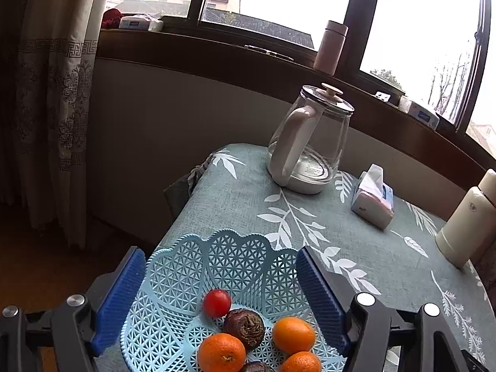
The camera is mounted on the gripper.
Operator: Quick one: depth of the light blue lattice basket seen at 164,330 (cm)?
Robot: 17.9 centimeters
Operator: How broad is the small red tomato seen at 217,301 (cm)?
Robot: 2.6 centimeters
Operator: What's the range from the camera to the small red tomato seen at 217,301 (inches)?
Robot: 8.3 inches
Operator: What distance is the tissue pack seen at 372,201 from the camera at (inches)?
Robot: 16.8 inches
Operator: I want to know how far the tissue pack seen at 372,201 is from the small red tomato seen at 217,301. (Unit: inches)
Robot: 15.1 inches
